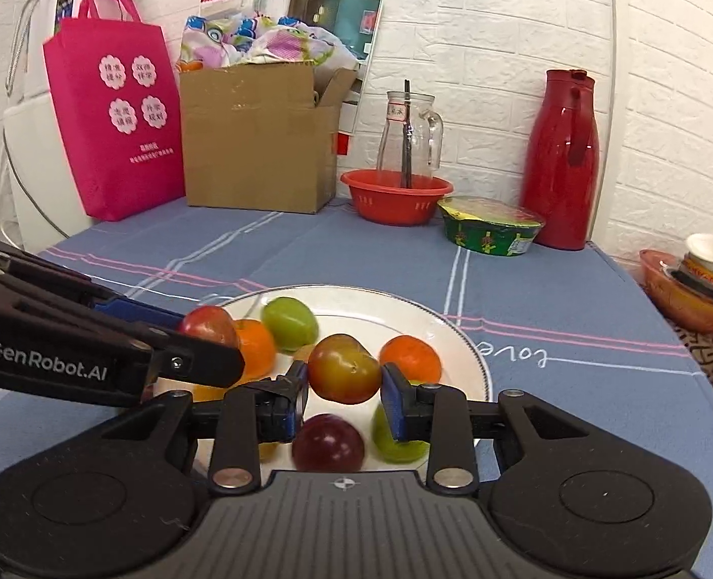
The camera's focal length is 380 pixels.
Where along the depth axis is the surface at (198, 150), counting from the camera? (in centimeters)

56.4 cm

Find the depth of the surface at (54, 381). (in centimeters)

6.6 cm

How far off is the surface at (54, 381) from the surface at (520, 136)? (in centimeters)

69.0 cm

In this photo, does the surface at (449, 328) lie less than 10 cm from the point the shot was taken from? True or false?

false

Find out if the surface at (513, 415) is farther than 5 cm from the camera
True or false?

true

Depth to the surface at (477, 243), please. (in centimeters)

47.2 cm

